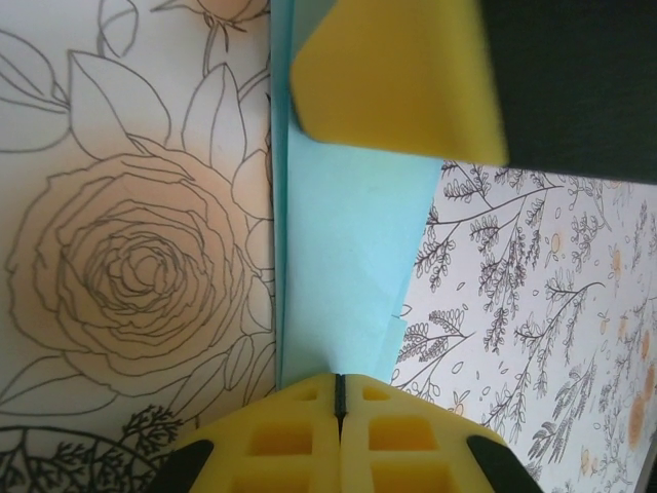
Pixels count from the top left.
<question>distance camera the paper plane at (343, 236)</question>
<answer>I'd say 3.7 inches.</answer>
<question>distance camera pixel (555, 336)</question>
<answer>I'd say 7.3 inches.</answer>
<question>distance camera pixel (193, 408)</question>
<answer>I'd say 3.0 inches.</answer>
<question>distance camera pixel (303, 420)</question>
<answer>I'd say 2.7 inches.</answer>
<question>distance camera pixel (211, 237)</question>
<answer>I'd say 3.0 inches.</answer>
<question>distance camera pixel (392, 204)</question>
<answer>I'd say 4.1 inches.</answer>
